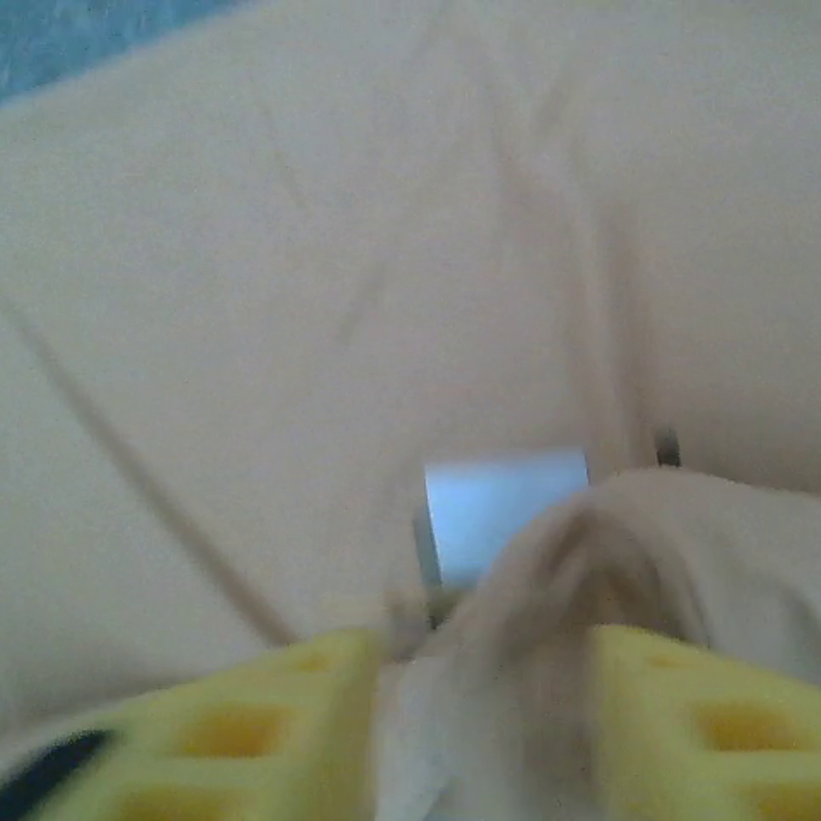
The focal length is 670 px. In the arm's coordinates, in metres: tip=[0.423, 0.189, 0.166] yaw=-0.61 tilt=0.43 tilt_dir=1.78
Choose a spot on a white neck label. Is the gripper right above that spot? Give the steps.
White neck label: at (503, 505)
Going straight down, the gripper lands at: (621, 443)
Gap right in the image ≈ -0.042 m
Gap up in the image ≈ -0.026 m
Image right, in the arm's axes = (cos(yaw), sin(yaw)) = (cos(-0.61), sin(-0.61)) = (0.820, -0.573)
Image up, in the arm's axes = (-sin(yaw), cos(yaw)) = (0.573, 0.820)
Move = gap right × image right + gap up × image up = -0.042 × (0.820, -0.573) + (-0.026) × (0.573, 0.820) = (-0.049, 0.003) m
Goal = tip + move = (0.423, 0.189) + (-0.049, 0.003) = (0.374, 0.192) m
Length of the move = √((-0.049)² + 0.003²) = 0.049 m
Lined up (within 0.02 m)? 0.049 ≥ 0.02, so no
